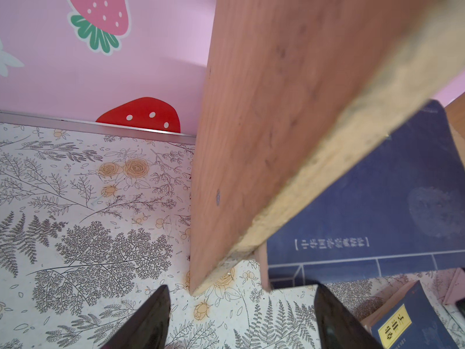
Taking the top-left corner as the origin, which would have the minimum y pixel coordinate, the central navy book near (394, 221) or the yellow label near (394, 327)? the central navy book
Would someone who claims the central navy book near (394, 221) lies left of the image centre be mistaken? yes
